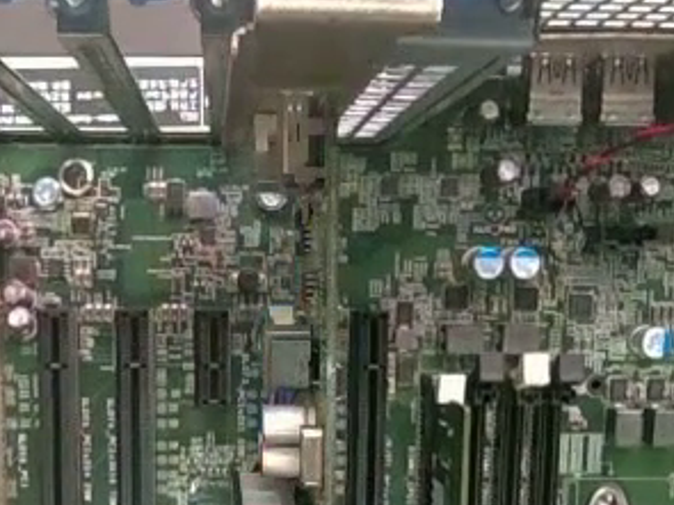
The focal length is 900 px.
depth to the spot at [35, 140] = 23.2 cm
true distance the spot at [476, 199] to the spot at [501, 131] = 1.8 cm
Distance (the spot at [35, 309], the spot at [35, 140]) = 4.4 cm
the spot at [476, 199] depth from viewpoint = 24.7 cm
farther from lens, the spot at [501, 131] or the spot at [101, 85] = the spot at [501, 131]
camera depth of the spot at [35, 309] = 22.9 cm
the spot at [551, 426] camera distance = 24.3 cm
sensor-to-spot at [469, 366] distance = 24.5 cm
